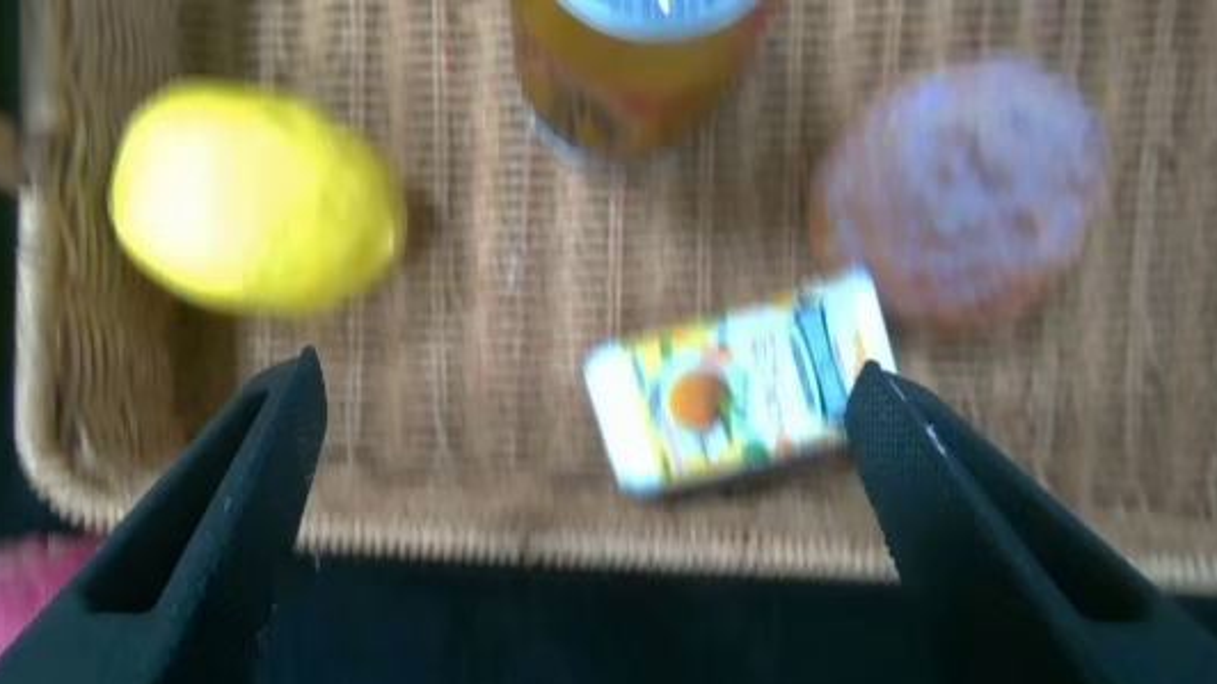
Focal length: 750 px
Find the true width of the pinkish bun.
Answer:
About 6.4 cm.
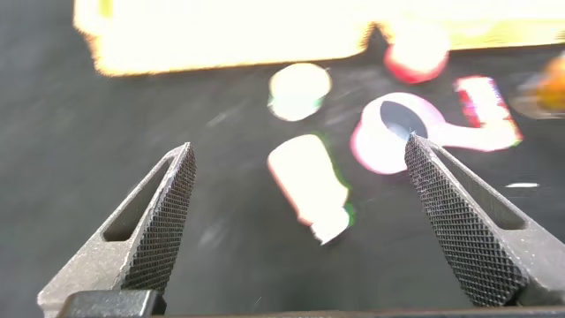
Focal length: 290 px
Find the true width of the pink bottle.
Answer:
About 6.0 cm.
